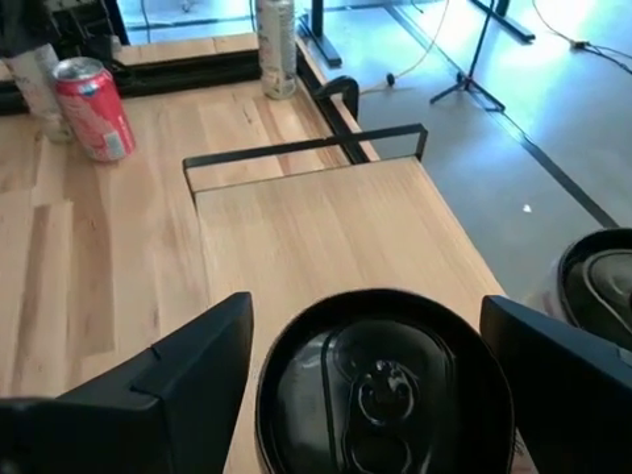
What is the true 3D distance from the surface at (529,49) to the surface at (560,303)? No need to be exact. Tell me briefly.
It's about 125 inches.
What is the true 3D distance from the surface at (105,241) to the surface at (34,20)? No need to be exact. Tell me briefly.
It's about 10 inches.
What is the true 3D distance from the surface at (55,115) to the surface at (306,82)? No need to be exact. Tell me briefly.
It's about 15 inches.
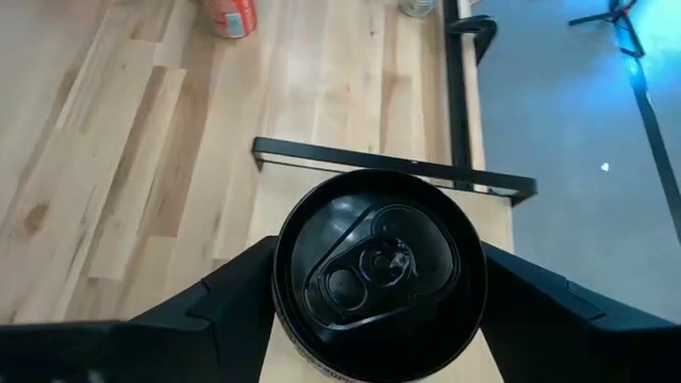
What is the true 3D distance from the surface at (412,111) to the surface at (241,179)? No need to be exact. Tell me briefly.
It's about 10 inches.
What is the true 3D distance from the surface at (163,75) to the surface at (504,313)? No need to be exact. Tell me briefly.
It's about 20 inches.
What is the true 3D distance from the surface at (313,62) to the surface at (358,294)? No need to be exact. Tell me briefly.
It's about 18 inches.
